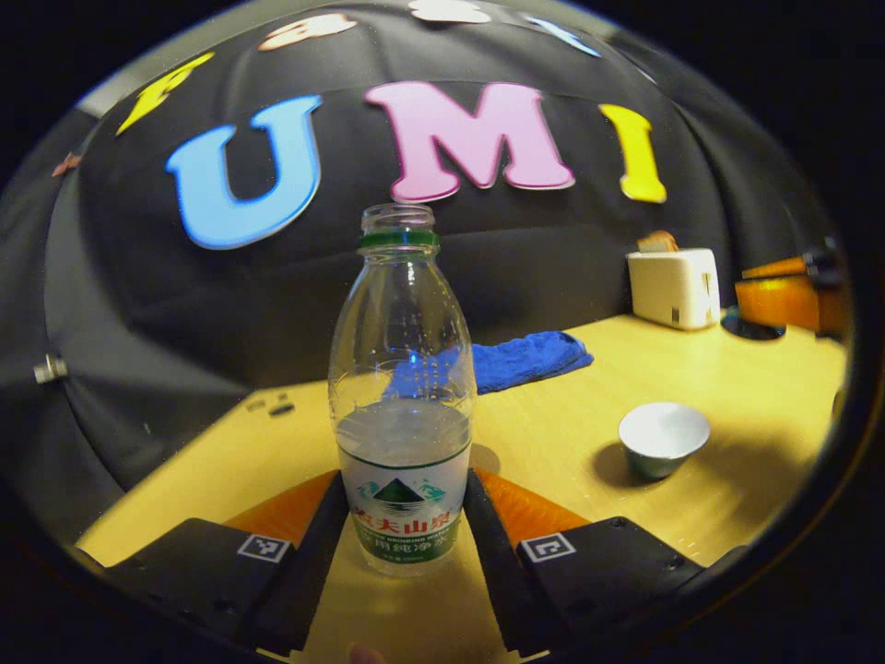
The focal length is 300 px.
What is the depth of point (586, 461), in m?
0.192
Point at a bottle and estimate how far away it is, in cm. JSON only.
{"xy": [400, 365], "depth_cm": 9.9}
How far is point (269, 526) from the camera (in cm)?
7.9
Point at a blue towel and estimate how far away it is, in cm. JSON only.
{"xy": [539, 356], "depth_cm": 42.5}
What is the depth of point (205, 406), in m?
0.628
